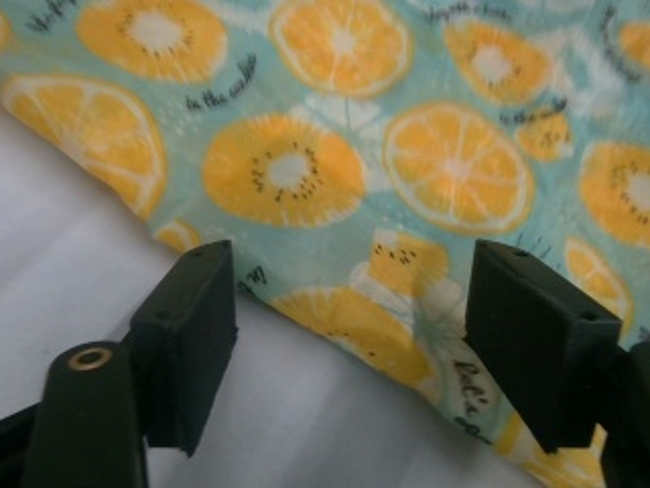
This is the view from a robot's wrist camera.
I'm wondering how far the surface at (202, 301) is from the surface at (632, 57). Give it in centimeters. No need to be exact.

22 cm

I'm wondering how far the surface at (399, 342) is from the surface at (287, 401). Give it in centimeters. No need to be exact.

3 cm

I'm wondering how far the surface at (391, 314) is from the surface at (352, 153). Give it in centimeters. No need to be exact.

5 cm

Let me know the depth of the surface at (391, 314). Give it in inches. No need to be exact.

5 in

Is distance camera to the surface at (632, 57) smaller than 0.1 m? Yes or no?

no

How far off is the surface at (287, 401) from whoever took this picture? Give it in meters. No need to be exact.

0.11 m

